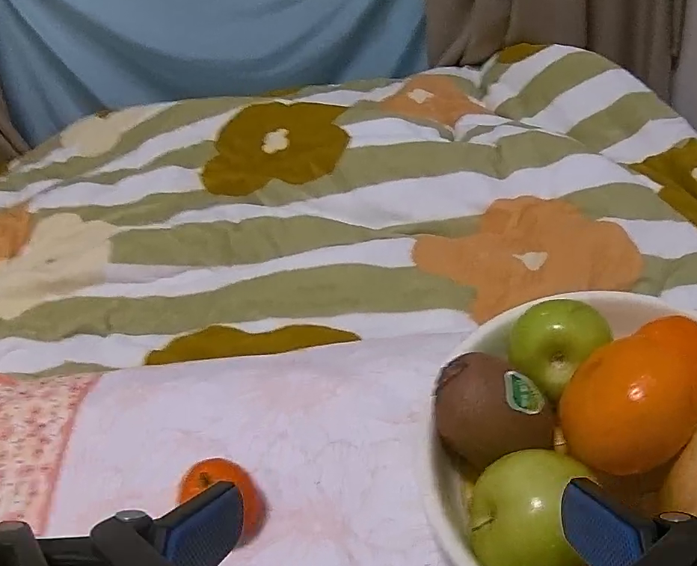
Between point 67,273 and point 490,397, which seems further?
point 67,273

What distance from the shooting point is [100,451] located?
0.945 feet

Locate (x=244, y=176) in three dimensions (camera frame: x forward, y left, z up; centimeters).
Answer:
(87.5, 16.7, 17.2)

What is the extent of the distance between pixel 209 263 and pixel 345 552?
0.564 m

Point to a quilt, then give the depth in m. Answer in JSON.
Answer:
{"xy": [292, 262], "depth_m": 0.703}

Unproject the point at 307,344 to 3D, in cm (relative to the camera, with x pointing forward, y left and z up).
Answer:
(58.9, 4.3, -6.4)

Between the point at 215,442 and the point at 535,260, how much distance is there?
48.1 centimetres

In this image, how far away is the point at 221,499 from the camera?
0.416ft

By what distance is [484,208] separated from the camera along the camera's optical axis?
73.9 centimetres

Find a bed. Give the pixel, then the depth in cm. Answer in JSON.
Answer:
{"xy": [337, 202], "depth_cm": 78.3}

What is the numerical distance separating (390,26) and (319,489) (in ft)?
4.410

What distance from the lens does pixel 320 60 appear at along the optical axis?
1384mm

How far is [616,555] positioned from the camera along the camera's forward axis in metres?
0.097

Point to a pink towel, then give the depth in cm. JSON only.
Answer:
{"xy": [322, 426], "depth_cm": 28.2}

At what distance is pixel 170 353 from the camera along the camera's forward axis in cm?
62.9

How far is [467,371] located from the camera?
0.227 m

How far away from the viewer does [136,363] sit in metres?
0.628

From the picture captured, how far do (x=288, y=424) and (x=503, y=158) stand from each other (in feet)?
2.039

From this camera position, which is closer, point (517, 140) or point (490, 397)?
point (490, 397)

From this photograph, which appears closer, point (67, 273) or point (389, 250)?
point (389, 250)
